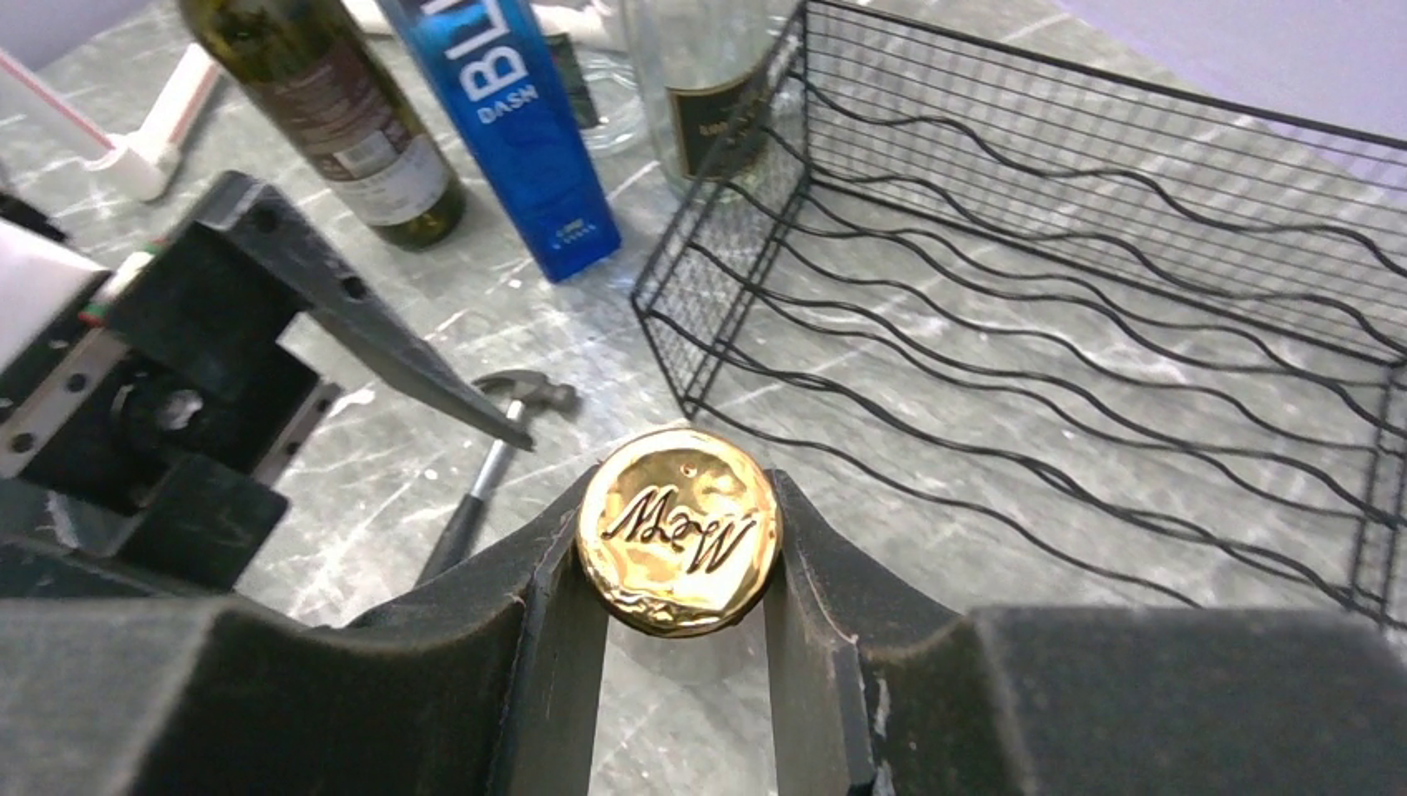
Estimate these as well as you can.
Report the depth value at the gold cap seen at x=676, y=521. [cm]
10.4 centimetres
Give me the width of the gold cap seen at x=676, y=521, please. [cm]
2.9 centimetres
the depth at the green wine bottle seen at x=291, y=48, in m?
0.369 metres
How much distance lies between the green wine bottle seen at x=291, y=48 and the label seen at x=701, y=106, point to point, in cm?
21.7 centimetres
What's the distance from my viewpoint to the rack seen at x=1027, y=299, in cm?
45.5 centimetres
